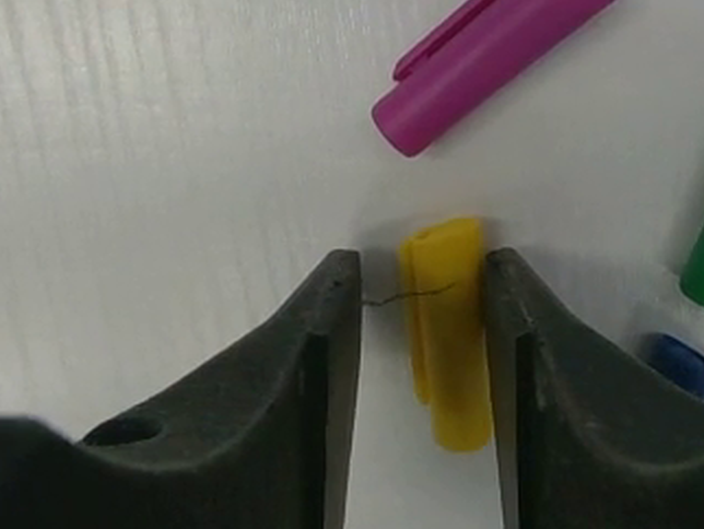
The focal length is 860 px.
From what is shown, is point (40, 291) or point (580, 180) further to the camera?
point (40, 291)

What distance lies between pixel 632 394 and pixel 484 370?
2.75 inches

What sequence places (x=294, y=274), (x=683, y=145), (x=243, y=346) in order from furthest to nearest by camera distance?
1. (x=294, y=274)
2. (x=683, y=145)
3. (x=243, y=346)

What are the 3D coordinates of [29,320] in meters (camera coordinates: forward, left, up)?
(0.169, 0.061, -0.010)

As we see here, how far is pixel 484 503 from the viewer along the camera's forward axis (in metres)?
0.167

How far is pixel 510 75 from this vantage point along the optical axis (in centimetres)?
13.2

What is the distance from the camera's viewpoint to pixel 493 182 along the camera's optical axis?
0.145 meters

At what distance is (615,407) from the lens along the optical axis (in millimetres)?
79

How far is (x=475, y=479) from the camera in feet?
0.542

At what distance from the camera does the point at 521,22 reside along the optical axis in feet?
0.415

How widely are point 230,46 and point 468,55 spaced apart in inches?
1.63

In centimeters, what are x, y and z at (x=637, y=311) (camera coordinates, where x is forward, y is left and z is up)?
(14.8, -5.0, -0.8)

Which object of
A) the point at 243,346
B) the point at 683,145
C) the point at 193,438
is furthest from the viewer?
the point at 683,145

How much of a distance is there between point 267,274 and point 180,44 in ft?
0.141

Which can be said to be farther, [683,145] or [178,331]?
[178,331]

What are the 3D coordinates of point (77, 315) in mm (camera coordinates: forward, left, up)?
(167, 51, -9)

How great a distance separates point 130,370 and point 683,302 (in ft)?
0.337

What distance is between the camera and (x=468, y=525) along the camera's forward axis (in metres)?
0.169

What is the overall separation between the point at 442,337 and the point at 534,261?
0.021m

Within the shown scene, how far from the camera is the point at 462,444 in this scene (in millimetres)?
157

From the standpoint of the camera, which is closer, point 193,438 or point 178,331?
point 193,438

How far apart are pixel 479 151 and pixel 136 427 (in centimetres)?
8.3

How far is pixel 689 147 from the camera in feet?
0.449
